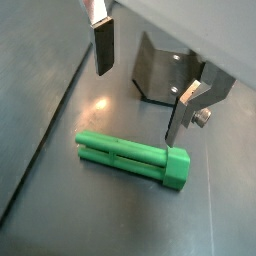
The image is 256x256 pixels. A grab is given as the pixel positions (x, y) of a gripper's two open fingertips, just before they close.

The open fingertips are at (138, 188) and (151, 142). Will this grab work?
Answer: Yes

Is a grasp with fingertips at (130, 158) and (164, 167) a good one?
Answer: No

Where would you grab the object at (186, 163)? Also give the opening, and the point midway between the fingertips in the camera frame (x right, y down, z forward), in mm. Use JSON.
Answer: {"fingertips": [[124, 179], [133, 139]], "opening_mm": 50, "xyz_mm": [6, 32, 223]}

